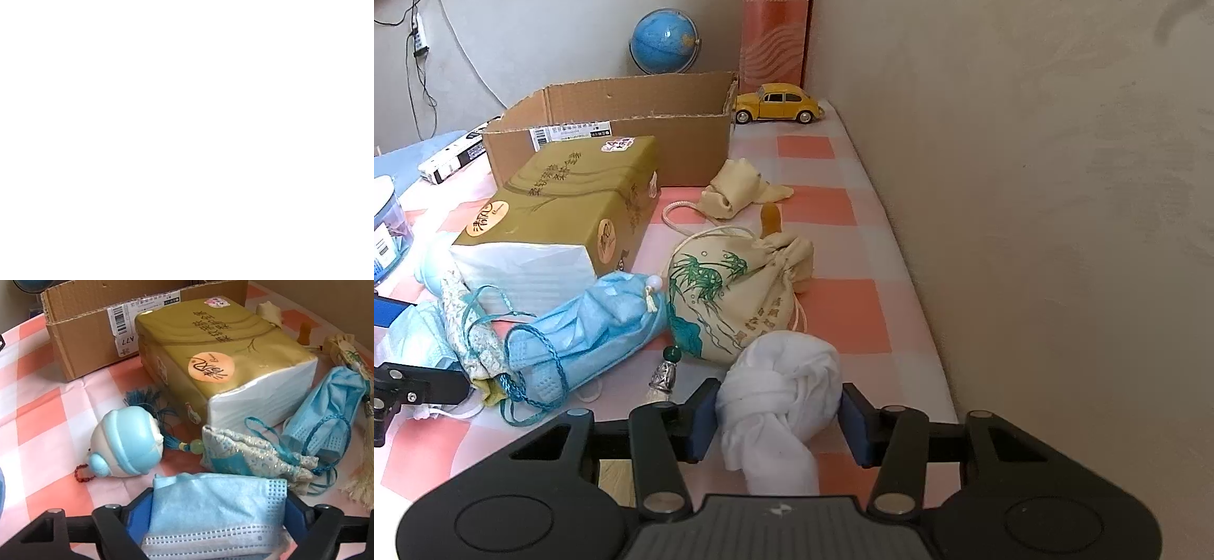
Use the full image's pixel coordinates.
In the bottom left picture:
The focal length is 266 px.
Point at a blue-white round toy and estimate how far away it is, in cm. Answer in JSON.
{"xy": [127, 446], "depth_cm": 15.2}
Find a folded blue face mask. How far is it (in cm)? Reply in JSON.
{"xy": [218, 511], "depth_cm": 12.5}
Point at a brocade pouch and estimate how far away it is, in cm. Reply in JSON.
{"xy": [250, 454], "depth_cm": 14.5}
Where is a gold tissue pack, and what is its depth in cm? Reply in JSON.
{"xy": [221, 358], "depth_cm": 16.8}
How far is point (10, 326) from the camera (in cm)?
85.2
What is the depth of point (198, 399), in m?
0.157
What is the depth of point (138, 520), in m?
0.110
